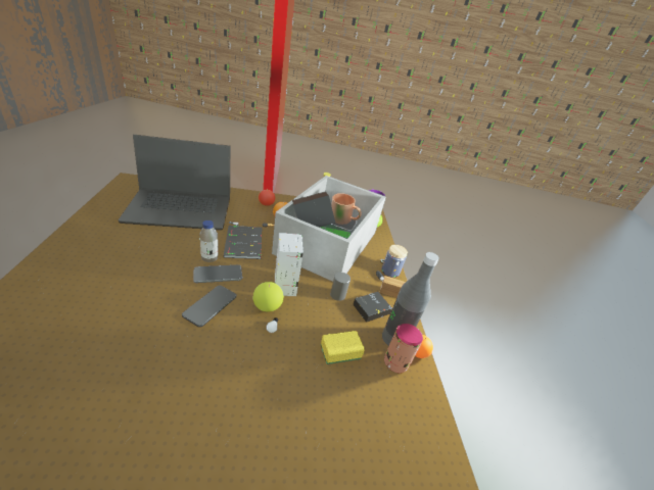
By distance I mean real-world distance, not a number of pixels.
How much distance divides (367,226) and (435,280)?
1402 mm

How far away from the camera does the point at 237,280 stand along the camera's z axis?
1016 millimetres

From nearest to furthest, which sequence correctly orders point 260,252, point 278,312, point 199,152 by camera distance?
point 278,312, point 260,252, point 199,152

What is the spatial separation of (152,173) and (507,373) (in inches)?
79.02

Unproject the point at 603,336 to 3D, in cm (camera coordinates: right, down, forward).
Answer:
(183.1, 60.6, 218.3)

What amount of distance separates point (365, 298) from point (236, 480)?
561mm

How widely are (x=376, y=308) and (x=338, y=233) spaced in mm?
315

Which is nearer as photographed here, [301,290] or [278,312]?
[278,312]

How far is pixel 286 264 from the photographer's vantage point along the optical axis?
92.8 cm

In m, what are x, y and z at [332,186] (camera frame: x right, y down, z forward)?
(0.023, -0.240, 1.344)

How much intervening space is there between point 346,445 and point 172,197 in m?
1.09

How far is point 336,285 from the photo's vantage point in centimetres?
99.0

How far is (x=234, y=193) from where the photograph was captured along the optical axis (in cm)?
144.3

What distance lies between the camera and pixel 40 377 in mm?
693

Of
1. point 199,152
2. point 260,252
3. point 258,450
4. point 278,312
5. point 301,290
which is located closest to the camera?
point 258,450

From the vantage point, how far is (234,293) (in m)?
0.96

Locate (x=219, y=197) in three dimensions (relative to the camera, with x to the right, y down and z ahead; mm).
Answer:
(-448, -198, 1370)

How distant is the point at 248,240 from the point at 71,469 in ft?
2.44

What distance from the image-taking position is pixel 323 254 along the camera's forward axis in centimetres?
105.3

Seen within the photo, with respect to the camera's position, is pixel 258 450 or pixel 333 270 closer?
pixel 258 450

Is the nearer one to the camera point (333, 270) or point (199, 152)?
point (333, 270)

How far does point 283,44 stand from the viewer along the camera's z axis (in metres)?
2.09

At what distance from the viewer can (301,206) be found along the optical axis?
1067mm
